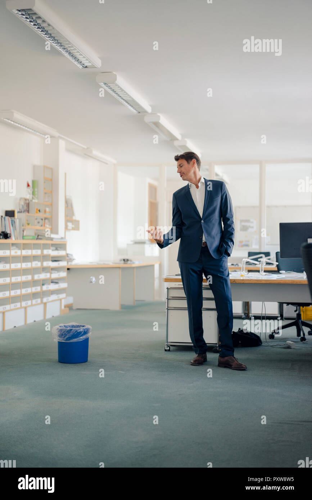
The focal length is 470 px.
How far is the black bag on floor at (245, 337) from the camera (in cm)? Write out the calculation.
Endpoints: (232, 338), (260, 338)
Physical size ≈ 29.6 cm
Size in pixels = 260 - 232 = 28 px
Distance = focal length · physical size / size in pixels = 470 · 29.6 / 28 = 496.9 cm
